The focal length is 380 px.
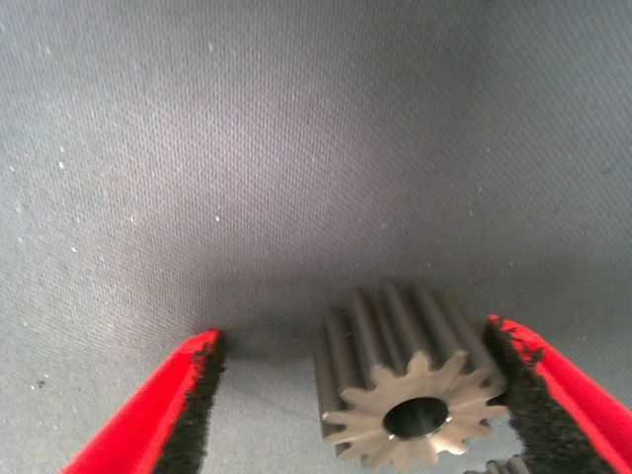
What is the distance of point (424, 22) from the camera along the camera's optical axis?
0.225 feet

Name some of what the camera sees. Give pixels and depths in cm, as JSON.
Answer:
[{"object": "smaller gear", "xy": [409, 395], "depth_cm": 7.6}]

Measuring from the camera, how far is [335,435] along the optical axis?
78 millimetres

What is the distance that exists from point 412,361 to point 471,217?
39mm

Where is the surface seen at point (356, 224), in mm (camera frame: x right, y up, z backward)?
(8, 2, -88)

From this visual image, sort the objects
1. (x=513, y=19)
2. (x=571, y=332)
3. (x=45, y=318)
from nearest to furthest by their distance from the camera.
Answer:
1. (x=513, y=19)
2. (x=45, y=318)
3. (x=571, y=332)

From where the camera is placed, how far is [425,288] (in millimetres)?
92

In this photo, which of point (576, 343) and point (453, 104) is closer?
point (453, 104)

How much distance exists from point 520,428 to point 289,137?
7.5 cm

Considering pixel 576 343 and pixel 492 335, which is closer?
pixel 492 335

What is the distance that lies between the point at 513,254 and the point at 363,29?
0.07 meters

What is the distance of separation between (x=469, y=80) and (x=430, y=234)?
0.04 m

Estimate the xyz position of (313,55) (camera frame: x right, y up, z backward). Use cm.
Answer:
(-0.2, 3.2, -7.0)

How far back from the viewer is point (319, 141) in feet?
0.25

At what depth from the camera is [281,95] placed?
72 mm

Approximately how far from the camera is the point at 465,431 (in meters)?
0.08

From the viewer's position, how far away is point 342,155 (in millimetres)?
79

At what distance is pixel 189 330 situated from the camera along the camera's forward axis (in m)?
0.10
